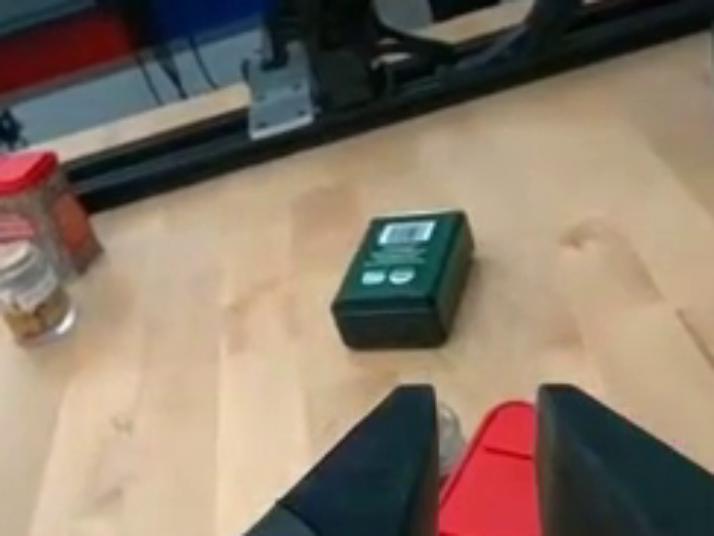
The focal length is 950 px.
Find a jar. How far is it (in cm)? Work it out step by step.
Location: (24, 288)
Endpoints: (5, 244), (52, 338)
Apparent size = √((52 - 5)² + (338 - 244)²) = 105 px
True size ≈ 6.4 cm
Distance from the camera = focal length × true size / apparent size = 950 × 6.4 / 105 = 57.9 cm
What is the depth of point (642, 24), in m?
0.71
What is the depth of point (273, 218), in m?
0.64
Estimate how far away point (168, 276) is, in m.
0.61
